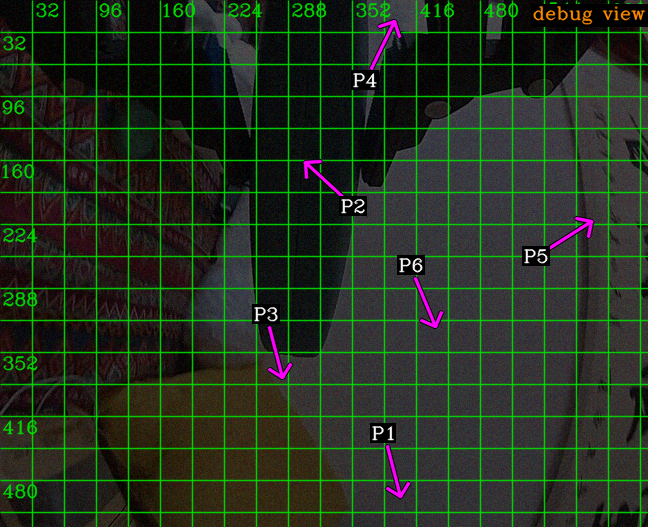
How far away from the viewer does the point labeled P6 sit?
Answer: Measured from the camera, the point labeled P6 is 63.1 cm away.
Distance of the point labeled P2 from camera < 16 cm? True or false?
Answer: true
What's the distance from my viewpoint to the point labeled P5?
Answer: The point labeled P5 has a depth from the camera of 69.0 cm.
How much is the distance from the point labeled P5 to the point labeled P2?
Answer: The distance from the point labeled P5 to the point labeled P2 is 90.1 cm.
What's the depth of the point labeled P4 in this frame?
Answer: The distance from the camera to the point labeled P4 is 80.7 cm.
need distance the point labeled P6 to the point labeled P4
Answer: Measured in 3D, the distance from the point labeled P6 to the point labeled P4 is 81.1 cm.
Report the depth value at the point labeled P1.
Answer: The camera sees the point labeled P1 at a depth of 55.1 cm.
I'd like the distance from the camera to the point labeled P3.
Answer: The distance from the camera to the point labeled P3 comes out to 59.5 cm.
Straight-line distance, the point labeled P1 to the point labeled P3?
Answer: Measured in 3D, the distance from the point labeled P1 to the point labeled P3 is 32.6 cm.
